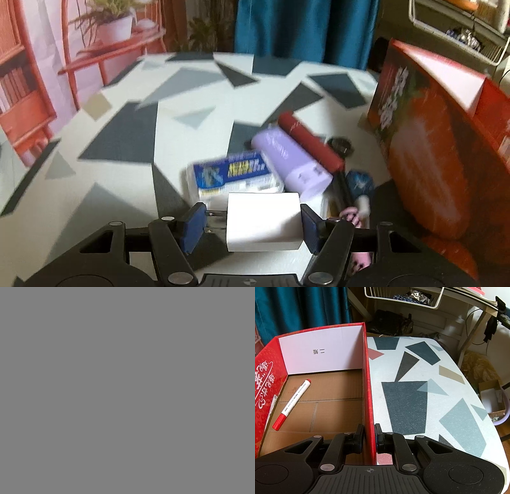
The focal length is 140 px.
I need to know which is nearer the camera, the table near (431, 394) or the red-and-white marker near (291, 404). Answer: the red-and-white marker
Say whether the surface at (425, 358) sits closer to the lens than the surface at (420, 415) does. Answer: no
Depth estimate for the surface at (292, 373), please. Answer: 320 millimetres
